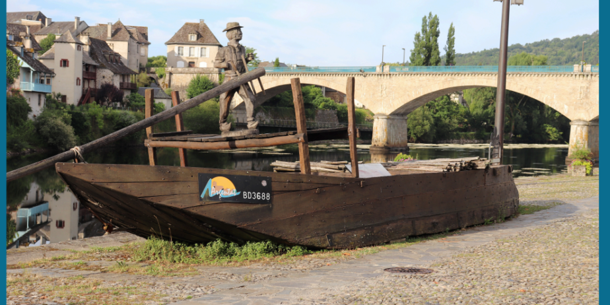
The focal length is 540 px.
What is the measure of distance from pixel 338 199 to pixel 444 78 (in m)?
41.9

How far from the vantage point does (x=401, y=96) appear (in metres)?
50.0

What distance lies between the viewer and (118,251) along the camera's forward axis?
809cm

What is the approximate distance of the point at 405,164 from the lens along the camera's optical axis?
10172 mm

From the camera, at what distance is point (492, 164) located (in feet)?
37.0

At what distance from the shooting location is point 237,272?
20.7 feet

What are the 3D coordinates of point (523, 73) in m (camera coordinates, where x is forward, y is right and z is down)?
(43.53, 17.69, -6.38)

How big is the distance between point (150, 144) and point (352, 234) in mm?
3164

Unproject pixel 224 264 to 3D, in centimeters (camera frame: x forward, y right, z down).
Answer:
(675, -101, 140)

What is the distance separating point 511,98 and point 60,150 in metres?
45.3

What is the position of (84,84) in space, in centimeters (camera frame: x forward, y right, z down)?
(5231, -2139, -657)

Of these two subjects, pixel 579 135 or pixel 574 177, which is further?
pixel 579 135

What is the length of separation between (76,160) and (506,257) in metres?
5.50

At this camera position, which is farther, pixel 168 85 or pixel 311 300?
pixel 168 85

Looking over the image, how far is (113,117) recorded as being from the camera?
140 feet

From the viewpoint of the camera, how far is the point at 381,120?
2040 inches

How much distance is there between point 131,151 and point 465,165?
1264 inches

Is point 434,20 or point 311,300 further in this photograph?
point 434,20

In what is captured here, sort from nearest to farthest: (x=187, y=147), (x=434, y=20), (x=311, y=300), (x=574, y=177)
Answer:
(x=311, y=300), (x=187, y=147), (x=574, y=177), (x=434, y=20)

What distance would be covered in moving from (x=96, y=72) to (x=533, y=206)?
166 ft

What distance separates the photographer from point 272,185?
269 inches

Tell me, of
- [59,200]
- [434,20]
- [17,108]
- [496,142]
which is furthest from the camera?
[434,20]

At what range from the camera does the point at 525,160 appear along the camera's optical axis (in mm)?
35875
